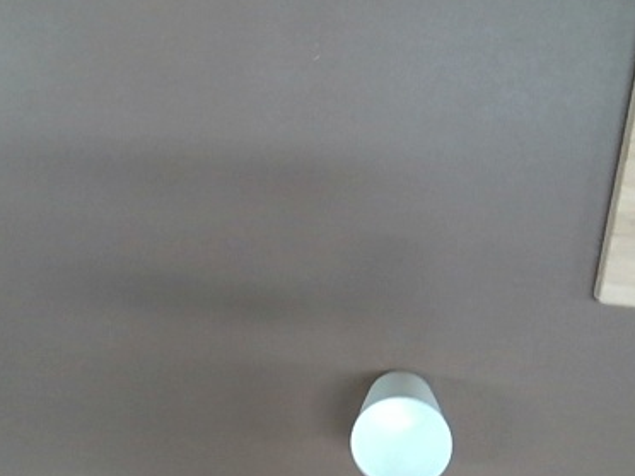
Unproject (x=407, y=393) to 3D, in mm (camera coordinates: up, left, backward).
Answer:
(-120, -69, -505)

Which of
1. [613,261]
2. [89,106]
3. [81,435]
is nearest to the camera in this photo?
[613,261]

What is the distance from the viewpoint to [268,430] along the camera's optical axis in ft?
1.947

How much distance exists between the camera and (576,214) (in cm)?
53.1

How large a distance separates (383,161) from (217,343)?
0.215 metres

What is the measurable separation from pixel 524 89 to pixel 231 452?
403mm

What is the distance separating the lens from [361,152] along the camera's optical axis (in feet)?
1.775

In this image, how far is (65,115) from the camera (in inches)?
22.11

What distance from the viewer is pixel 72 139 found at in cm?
56.4

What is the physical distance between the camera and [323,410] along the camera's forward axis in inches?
22.98

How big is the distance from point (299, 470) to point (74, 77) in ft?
1.302

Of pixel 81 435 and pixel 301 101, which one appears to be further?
pixel 81 435

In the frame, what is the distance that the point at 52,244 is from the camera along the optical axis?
0.584 m

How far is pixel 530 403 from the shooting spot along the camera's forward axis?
22.12 inches

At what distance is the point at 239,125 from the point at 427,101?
0.151 m

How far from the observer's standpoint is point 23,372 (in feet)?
1.999

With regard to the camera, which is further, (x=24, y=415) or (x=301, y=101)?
(x=24, y=415)

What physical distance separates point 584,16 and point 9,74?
460mm

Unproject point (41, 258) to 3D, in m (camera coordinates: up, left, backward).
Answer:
(-0.019, 0.248, -0.587)

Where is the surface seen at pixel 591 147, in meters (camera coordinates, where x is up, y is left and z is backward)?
(0.069, -0.210, -0.521)

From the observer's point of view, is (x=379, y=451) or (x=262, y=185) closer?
(x=379, y=451)

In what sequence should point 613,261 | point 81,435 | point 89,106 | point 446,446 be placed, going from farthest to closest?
1. point 81,435
2. point 89,106
3. point 613,261
4. point 446,446

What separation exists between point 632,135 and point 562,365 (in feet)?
0.629
